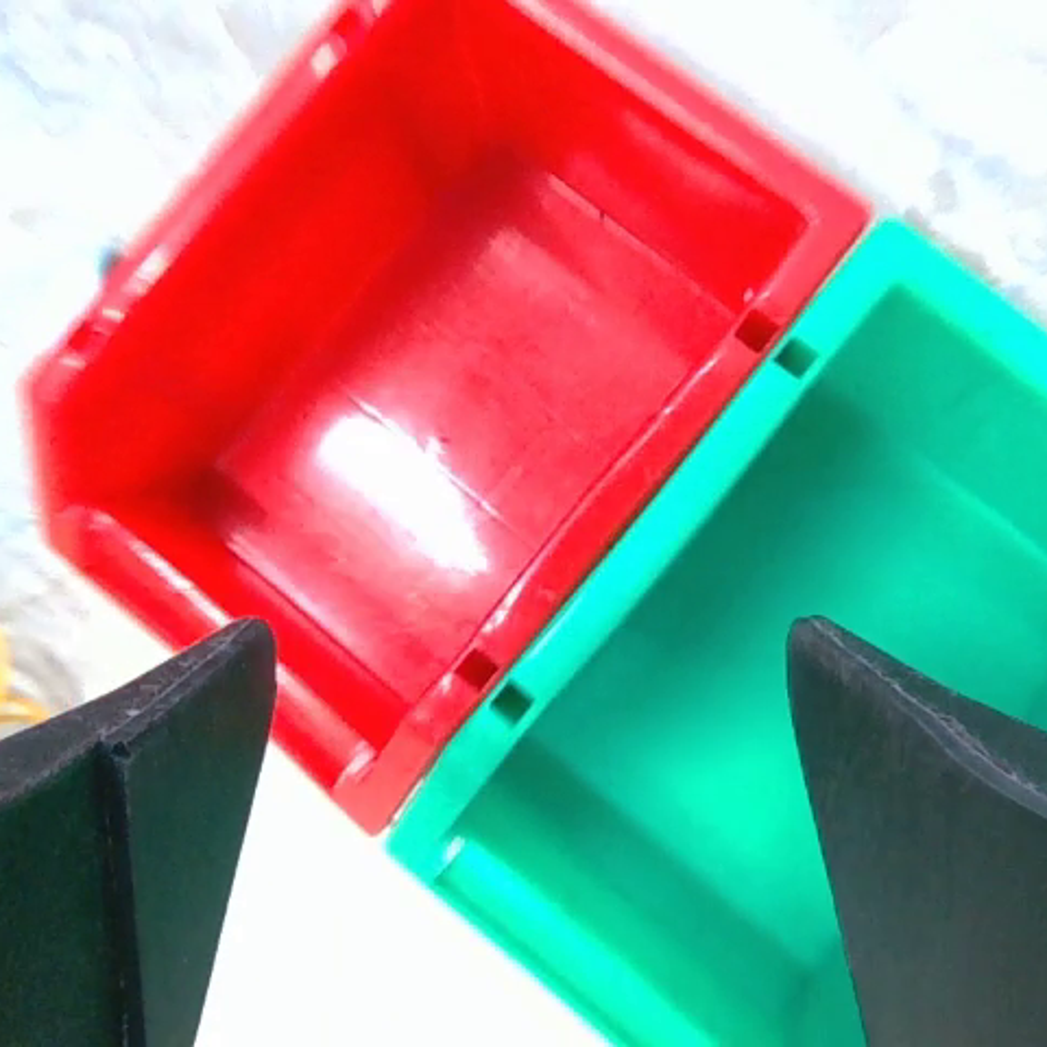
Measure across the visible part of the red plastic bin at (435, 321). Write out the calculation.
Real size ≈ 17.7 cm
Edges: (171, 642), (648, 54)
Apparent size = √((648 − 171)² + (642 − 54)²) = 757 px
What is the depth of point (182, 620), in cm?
23.7
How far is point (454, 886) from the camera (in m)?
0.228
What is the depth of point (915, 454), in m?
0.259
